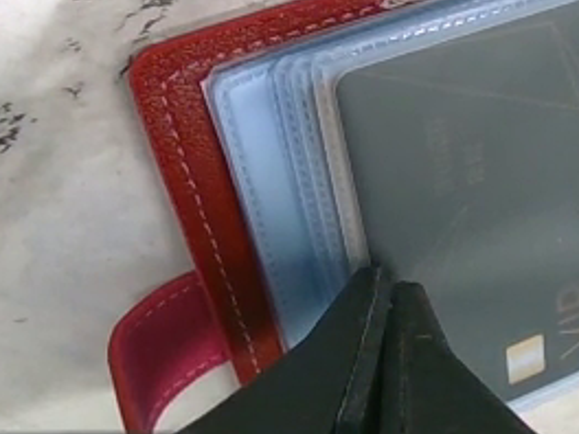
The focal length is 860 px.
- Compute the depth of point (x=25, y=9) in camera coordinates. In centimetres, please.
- Its depth is about 12.0 centimetres.
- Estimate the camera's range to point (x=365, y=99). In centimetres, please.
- Close to 13.2 centimetres.
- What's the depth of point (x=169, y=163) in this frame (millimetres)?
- 134 millimetres.
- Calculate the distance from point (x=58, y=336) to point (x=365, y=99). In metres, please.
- Roughly 0.064 metres in a straight line.
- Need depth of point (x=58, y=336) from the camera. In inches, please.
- Close to 5.9 inches.
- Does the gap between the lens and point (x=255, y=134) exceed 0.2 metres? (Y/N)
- N
